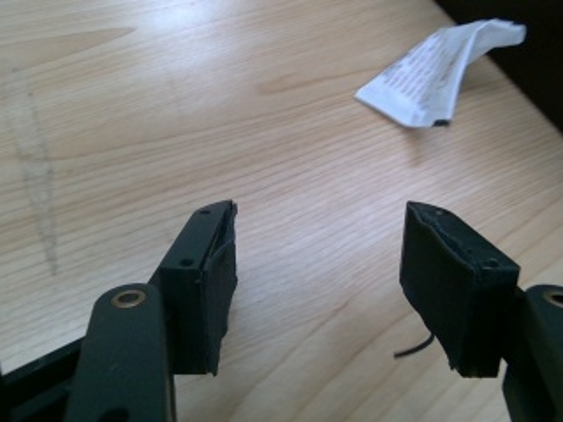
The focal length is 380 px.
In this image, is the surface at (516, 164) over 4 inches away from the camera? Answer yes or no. yes
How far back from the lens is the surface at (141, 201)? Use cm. 13.7 centimetres
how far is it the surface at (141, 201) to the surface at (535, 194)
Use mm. 157 millimetres
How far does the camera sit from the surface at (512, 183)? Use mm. 157 millimetres
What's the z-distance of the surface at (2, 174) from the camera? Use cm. 13.6 centimetres
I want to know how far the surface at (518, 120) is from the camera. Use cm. 17.3 centimetres
